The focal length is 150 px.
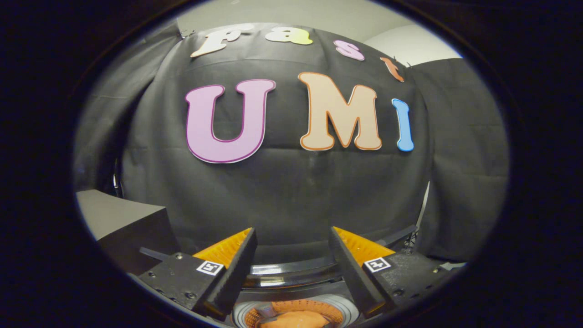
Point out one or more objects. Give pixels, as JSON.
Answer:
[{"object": "bunched orange cloth garment", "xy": [296, 320]}, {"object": "grey block-shaped box", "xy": [123, 222]}]

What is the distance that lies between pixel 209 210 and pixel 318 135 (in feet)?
1.391

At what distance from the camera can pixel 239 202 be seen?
0.407 m

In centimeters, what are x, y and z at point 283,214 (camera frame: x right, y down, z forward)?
(-3.2, 15.3, 43.4)

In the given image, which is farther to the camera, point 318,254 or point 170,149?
point 318,254

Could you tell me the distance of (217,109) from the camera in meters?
0.373

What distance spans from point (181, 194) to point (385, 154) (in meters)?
0.742

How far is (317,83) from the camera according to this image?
0.427 metres

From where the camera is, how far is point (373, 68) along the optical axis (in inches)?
20.13

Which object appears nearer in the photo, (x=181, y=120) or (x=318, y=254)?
(x=181, y=120)

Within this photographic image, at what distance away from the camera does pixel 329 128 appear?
0.442 m

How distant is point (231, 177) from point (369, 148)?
18.46 inches

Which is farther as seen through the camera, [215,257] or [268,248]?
[268,248]

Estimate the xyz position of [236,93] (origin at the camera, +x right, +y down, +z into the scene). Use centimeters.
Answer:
(-17.9, -27.4, 38.0)

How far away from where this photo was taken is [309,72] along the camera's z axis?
0.422m

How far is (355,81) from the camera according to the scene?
0.470 meters

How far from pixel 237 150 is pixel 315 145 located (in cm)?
22.6

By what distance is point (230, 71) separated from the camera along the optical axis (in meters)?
0.366
